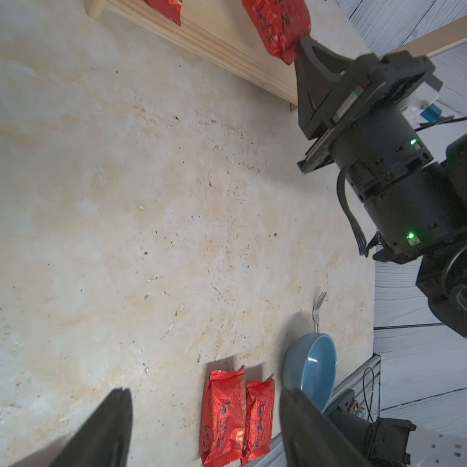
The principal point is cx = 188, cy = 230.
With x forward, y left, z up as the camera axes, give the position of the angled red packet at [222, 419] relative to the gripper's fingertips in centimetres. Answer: (18.9, -2.6, -12.4)
